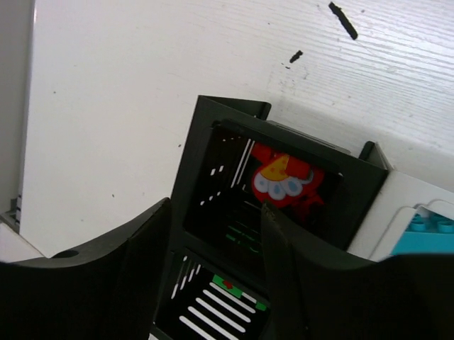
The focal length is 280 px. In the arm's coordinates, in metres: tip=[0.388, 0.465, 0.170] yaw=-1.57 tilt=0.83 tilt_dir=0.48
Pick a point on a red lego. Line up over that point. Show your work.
Red lego: at (284, 180)
Spot straight below the gripper: (266, 178)
Offset right in the picture ≈ 0.015 m
Offset up in the picture ≈ 0.000 m
Picture right, in the arm's axes = (cos(yaw), sin(yaw)) = (cos(-1.57), sin(-1.57)) = (0.001, -1.000)
Picture up, in the arm's axes = (-sin(yaw), cos(yaw)) = (1.000, 0.001)
Move = offset right × picture right + offset up × picture up = 0.015 × (0.001, -1.000) + 0.000 × (1.000, 0.001) = (0.000, -0.015) m
Goal = tip + move = (0.388, 0.465) + (0.000, -0.015) = (0.388, 0.450) m
Distance to move = √(0.000² + (-0.015)²) = 0.015 m
Lined up already (within 0.02 m)? 0.015 < 0.02, so yes
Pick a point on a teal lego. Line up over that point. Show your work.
Teal lego: at (425, 237)
Spot straight below the gripper: (266, 178)
Offset right in the picture ≈ 0.113 m
Offset up in the picture ≈ -0.032 m
Picture right, in the arm's axes = (cos(yaw), sin(yaw)) = (cos(-1.57), sin(-1.57)) = (0.001, -1.000)
Picture up, in the arm's axes = (-sin(yaw), cos(yaw)) = (1.000, 0.001)
Move = offset right × picture right + offset up × picture up = 0.113 × (0.001, -1.000) + (-0.032) × (1.000, 0.001) = (-0.032, -0.113) m
Goal = tip + move = (0.388, 0.465) + (-0.032, -0.113) = (0.356, 0.352) m
Distance to move = √((-0.032)² + (-0.113)²) = 0.117 m
Lined up already (within 0.02 m)? 0.117 ≥ 0.02, so no
